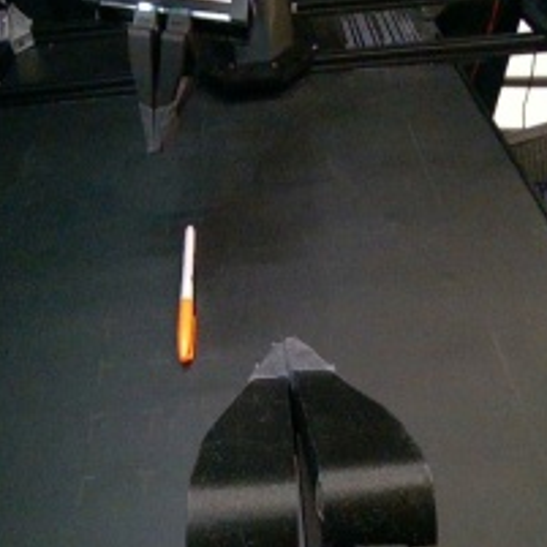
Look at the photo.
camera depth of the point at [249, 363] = 39 centimetres.
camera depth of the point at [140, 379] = 38 centimetres.
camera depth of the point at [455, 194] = 51 centimetres.
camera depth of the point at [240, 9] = 35 centimetres.
